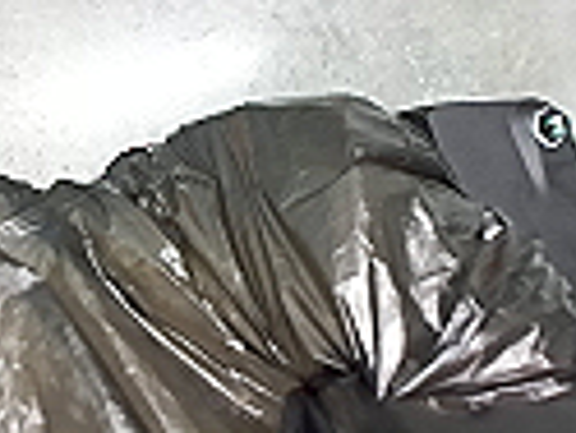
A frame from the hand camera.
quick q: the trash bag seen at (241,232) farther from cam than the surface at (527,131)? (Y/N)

N.

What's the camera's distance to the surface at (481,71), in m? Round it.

1.00 meters.

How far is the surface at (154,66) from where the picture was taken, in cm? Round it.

76 centimeters.

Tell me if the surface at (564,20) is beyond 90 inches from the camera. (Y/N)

N.

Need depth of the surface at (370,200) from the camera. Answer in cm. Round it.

13 centimeters.

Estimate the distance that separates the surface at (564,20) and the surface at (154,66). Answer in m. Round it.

1.02 meters.

